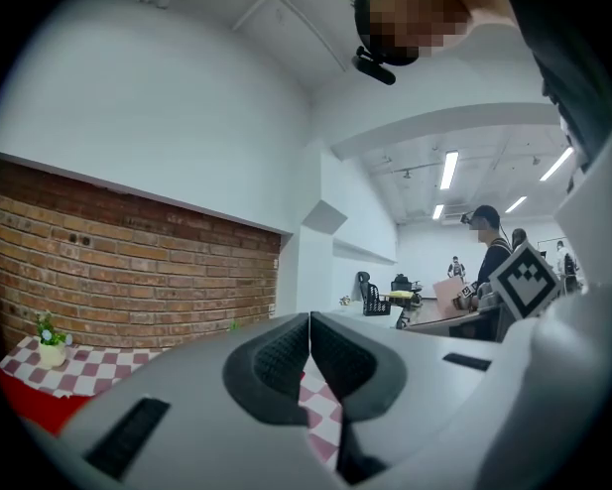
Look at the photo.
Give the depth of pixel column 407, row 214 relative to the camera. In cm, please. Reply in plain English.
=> The estimated depth of pixel column 407, row 214 from the camera is 438 centimeters.
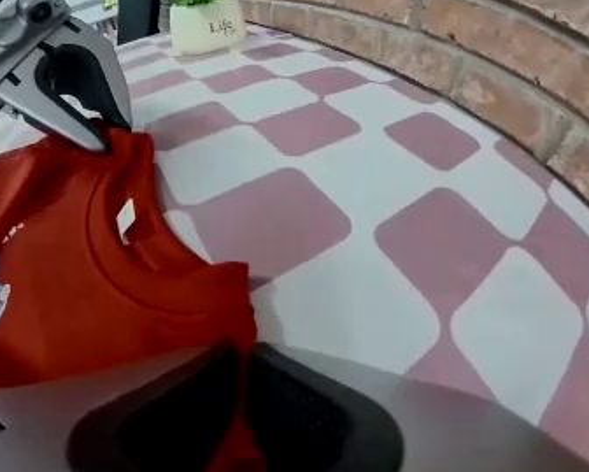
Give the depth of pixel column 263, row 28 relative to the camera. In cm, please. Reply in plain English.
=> The estimated depth of pixel column 263, row 28 from the camera is 43 centimeters.
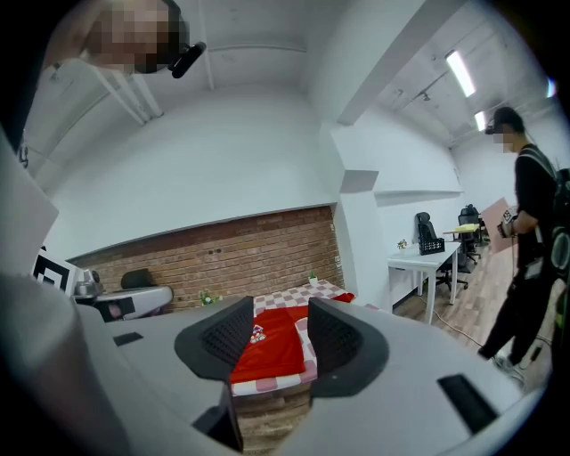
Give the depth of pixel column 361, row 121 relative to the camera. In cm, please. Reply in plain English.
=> The estimated depth of pixel column 361, row 121 from the camera is 134 centimeters.
